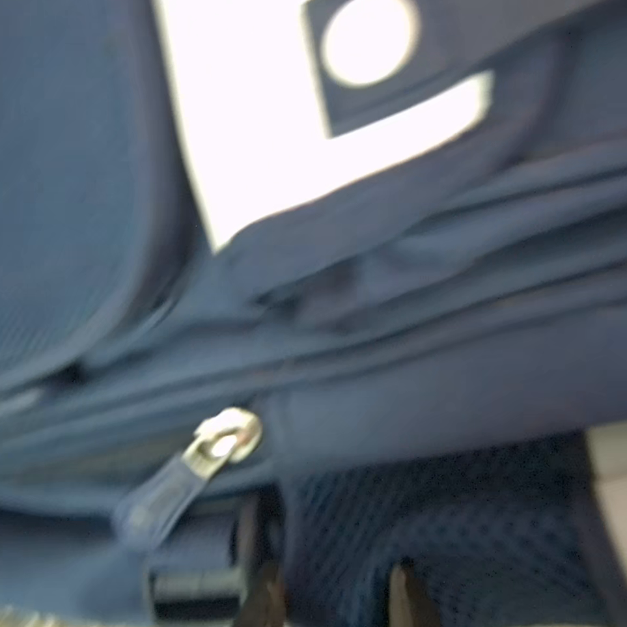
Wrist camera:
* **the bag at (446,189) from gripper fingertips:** 7 centimetres.
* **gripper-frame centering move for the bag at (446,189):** Right 2 centimetres, up 7 centimetres.
